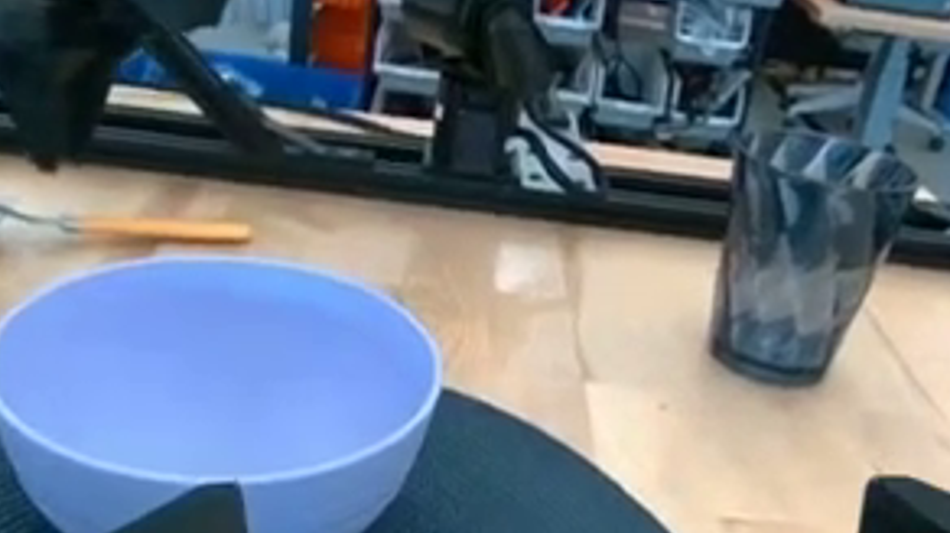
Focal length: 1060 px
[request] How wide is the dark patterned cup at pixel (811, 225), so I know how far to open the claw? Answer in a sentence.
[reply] The span of the dark patterned cup at pixel (811, 225) from edge to edge is 70 mm.
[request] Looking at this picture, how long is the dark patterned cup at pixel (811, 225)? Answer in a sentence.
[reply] From one end to the other, the dark patterned cup at pixel (811, 225) is roughly 129 mm.
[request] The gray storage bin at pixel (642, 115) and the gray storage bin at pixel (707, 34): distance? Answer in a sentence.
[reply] A straight line from the gray storage bin at pixel (642, 115) to the gray storage bin at pixel (707, 34) would be 210 mm long.
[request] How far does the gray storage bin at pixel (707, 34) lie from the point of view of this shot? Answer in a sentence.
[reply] As far as I can tell, the gray storage bin at pixel (707, 34) is 2167 mm from the camera.
